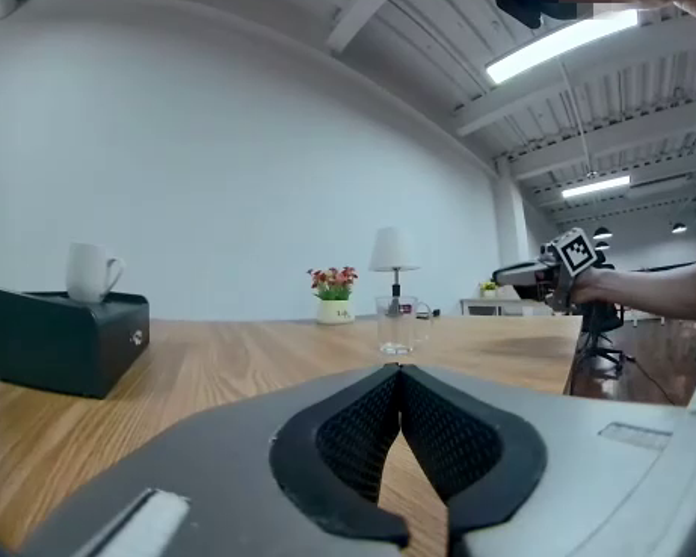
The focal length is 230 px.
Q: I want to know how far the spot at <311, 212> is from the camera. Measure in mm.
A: Around 1367 mm.
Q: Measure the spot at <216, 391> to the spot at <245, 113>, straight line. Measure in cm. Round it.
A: Approximately 149 cm.
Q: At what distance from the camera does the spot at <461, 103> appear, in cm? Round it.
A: The depth is 186 cm.
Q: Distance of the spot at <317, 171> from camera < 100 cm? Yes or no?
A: no
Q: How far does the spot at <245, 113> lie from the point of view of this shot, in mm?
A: Close to 1124 mm.
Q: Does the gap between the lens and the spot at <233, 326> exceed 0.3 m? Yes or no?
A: yes
